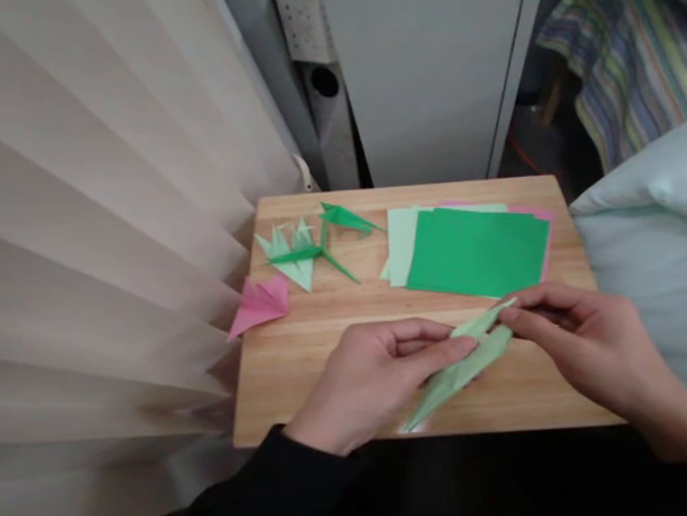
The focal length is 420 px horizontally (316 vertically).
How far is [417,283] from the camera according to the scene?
0.470 m

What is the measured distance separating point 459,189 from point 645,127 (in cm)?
30.4

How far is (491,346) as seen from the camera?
0.252m

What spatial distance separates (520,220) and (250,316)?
35.4 cm

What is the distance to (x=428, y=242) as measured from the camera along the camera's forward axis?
1.641 ft

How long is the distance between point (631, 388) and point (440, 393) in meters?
0.110

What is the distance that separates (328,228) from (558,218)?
288 millimetres

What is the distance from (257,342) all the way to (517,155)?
0.935 m

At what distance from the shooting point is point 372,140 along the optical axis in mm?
756

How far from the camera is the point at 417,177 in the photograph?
84.3 centimetres

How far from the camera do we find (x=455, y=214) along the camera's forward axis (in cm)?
52.0

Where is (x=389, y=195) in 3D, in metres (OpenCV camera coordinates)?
(0.065, -0.108, 0.561)

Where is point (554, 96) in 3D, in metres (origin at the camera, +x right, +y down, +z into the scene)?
(0.570, -0.573, 1.099)

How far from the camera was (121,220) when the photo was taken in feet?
1.126

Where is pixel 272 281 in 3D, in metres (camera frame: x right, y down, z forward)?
(-0.080, 0.039, 0.511)

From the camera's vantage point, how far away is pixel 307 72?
792 millimetres

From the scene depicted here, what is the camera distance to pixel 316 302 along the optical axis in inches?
19.07
